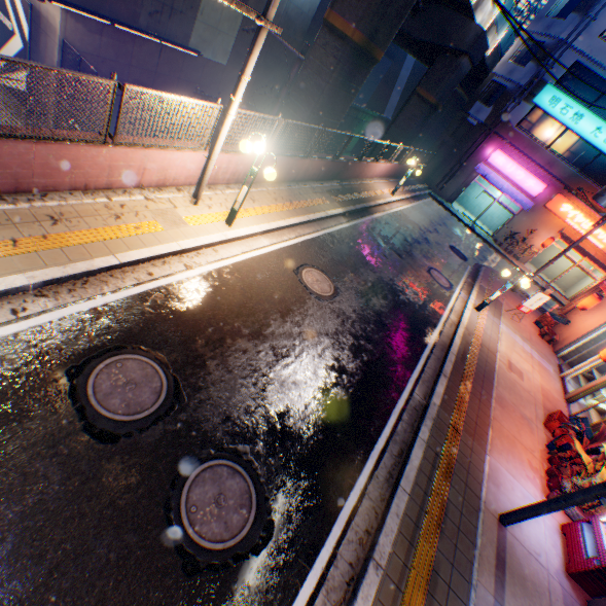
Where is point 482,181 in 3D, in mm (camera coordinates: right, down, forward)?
(15783, -10746, 29035)

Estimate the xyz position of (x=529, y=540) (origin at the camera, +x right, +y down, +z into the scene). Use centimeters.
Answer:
(450, 472, 675)

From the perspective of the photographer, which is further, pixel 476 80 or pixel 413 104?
pixel 476 80

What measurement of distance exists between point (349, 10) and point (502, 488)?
15004 millimetres

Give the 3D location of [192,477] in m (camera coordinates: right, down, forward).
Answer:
(-1.49, 2.35, 4.48)

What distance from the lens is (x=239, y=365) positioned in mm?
6064

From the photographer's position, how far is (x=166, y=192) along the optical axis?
797cm

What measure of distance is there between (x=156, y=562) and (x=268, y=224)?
7.85 m

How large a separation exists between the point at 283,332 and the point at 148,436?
3.42 metres

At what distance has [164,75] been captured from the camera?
57.5 feet

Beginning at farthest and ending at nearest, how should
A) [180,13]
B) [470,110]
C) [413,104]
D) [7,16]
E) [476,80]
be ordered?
[476,80], [470,110], [413,104], [180,13], [7,16]

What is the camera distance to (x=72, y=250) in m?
5.53

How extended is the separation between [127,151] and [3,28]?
1453 cm

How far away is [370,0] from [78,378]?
14037 mm

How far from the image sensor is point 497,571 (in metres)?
5.86

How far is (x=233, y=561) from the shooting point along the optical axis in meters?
4.13

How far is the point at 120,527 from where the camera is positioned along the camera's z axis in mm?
3771

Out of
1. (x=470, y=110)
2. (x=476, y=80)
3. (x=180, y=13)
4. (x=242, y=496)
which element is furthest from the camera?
(x=476, y=80)

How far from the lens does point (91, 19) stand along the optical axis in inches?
531

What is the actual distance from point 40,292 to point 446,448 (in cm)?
815

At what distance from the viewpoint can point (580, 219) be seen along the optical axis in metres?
24.0

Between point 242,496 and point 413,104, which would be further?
point 413,104

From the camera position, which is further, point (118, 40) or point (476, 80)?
point (476, 80)
